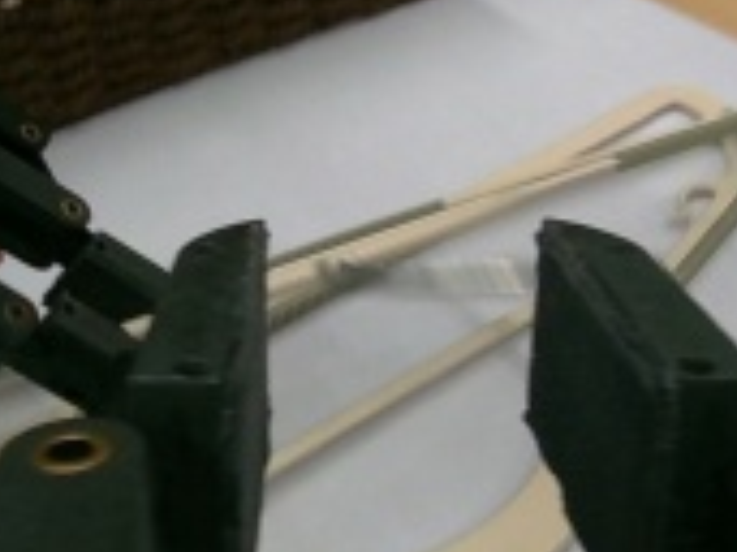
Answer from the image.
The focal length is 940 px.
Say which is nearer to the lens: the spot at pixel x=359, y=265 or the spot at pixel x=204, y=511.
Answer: the spot at pixel x=204, y=511
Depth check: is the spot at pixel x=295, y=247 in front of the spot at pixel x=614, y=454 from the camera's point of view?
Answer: no
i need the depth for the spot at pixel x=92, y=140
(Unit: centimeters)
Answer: 39.5 cm
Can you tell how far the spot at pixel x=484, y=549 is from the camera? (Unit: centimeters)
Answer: 24.9 cm
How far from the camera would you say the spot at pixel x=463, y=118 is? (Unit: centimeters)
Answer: 39.6 cm
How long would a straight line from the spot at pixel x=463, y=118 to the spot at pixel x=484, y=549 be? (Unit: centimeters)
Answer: 20.2 cm
